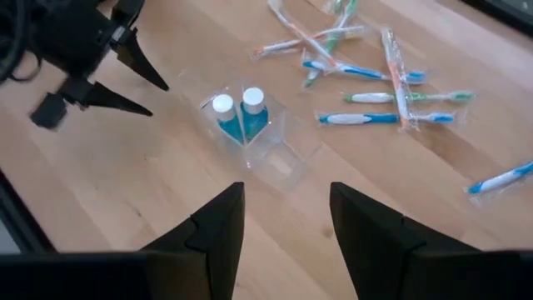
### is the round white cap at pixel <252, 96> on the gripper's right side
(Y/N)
N

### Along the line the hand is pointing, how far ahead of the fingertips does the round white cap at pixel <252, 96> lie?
approx. 195 millimeters

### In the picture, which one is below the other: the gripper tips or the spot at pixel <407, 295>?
the spot at pixel <407, 295>

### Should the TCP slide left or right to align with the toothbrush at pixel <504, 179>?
right

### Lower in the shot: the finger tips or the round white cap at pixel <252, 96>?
the finger tips

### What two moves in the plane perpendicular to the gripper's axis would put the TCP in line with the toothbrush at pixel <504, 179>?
right 300 millimeters, then down 105 millimeters

